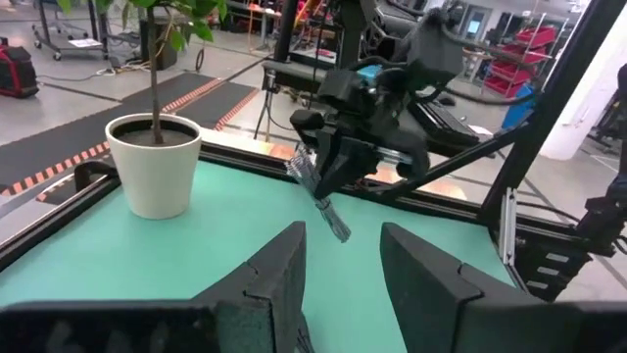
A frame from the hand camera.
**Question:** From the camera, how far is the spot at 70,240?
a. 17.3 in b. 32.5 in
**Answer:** a

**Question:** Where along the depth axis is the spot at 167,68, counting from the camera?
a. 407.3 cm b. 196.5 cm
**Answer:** a

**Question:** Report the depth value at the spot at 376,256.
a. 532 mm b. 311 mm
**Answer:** a

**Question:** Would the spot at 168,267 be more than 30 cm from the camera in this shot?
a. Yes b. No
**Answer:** a

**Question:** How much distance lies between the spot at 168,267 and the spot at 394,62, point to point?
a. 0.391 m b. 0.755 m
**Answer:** a

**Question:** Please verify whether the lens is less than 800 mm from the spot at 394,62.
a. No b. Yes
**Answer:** b

